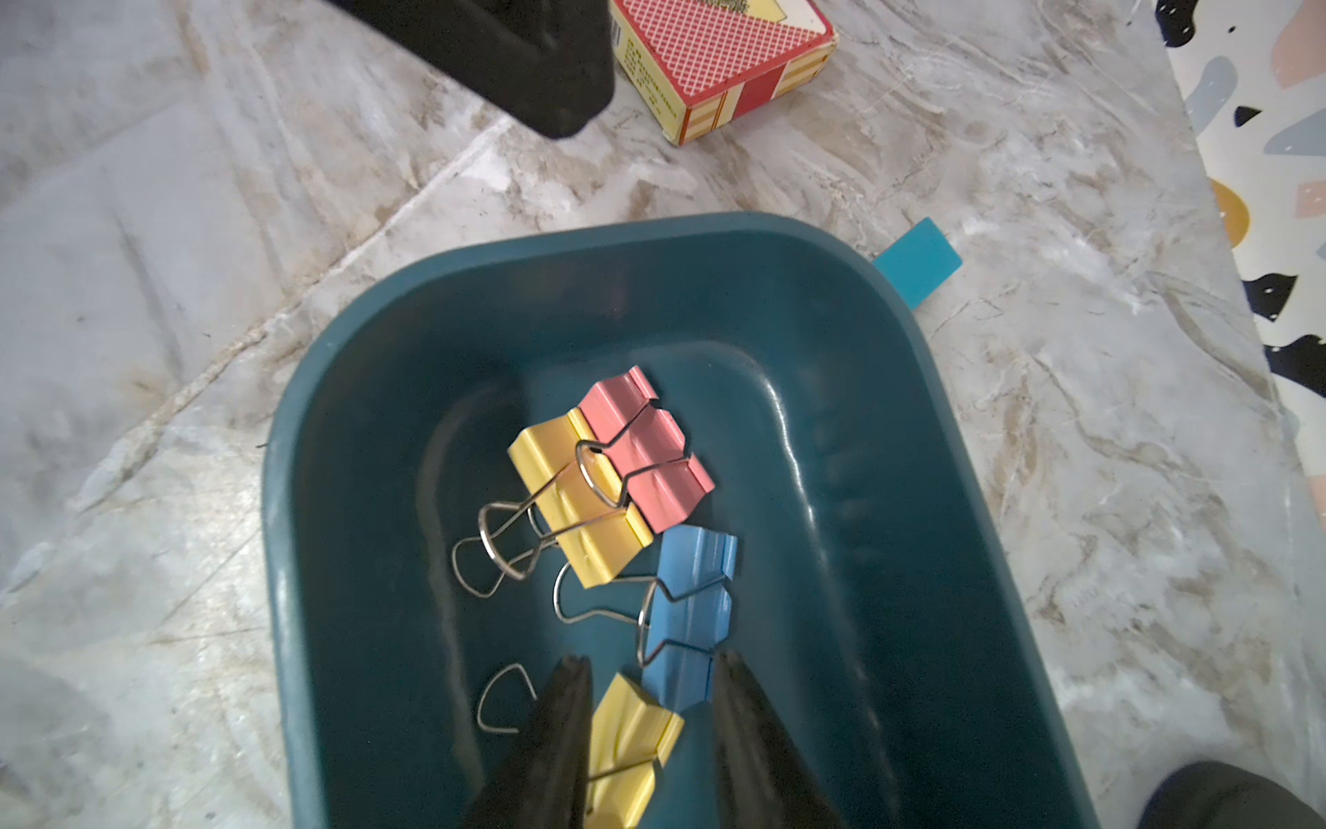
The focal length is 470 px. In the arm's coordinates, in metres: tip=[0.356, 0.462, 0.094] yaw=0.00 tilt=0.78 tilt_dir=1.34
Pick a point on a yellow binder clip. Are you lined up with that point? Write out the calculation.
Yellow binder clip: at (630, 733)
Where the gripper would land if lowered vertically: (611, 629)
Error right in the picture: about 0.005 m
Error up in the picture: about -0.025 m
Picture right, in the arm's axes = (cos(yaw), sin(yaw)) = (cos(0.00), sin(0.00)) = (1.000, 0.000)
Picture up, in the arm's axes = (-sin(yaw), cos(yaw)) = (0.000, 1.000)
Move = error right * picture right + error up * picture up = 0.005 * (1.000, 0.000) + (-0.025) * (0.000, 1.000) = (0.005, -0.025) m
Target = tip + move = (0.356, 0.462) + (0.005, -0.025) = (0.361, 0.437) m
Distance to move = sqrt(0.005^2 + (-0.025)^2) = 0.025 m
Lined up (within 0.02 m)? 0.025 >= 0.02, so no
